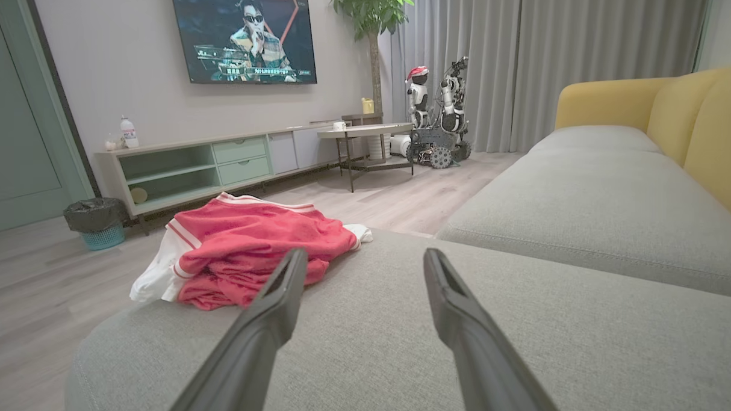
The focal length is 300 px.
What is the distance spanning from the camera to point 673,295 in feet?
1.027

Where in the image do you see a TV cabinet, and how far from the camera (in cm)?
[216,160], 202.4 cm

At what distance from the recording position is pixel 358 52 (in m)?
3.493

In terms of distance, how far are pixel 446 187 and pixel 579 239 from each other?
5.618 feet

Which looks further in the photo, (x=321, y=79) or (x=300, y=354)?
(x=321, y=79)

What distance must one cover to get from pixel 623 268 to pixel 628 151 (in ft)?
3.317

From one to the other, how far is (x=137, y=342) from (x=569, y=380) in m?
0.448

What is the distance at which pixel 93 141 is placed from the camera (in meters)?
1.709

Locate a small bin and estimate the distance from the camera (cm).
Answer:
(95, 224), 149.1 cm

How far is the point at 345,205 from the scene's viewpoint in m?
1.998

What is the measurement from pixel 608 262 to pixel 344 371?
1.655 feet

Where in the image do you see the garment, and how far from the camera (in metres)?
(246, 250), 0.355 metres

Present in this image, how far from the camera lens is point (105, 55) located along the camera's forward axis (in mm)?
1724

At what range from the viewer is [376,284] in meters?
0.376

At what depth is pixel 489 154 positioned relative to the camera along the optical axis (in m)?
3.444

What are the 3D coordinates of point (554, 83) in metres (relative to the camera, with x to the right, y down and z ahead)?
(1.898, -1.216, 3.072)

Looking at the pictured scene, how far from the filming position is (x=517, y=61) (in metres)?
3.221

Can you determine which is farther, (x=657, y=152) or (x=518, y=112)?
(x=518, y=112)

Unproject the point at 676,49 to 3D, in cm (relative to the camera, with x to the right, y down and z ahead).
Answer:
(261.5, -132.3, 249.3)

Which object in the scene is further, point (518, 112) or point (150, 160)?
point (518, 112)
